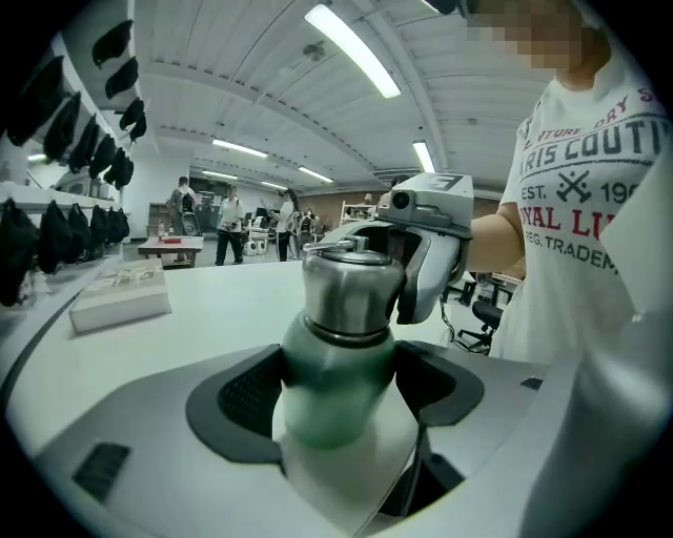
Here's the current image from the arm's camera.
[request] So which is further, the surface at column 276, row 133 or the surface at column 280, row 265?
[reply] The surface at column 276, row 133
[request] In terms of distance from the camera, by what margin does the surface at column 271, row 280 exceed the surface at column 304, row 377?
[reply] ~0.34m
[request] Find the distance between the surface at column 259, row 187 and the camera.
[reply] ~4.80m
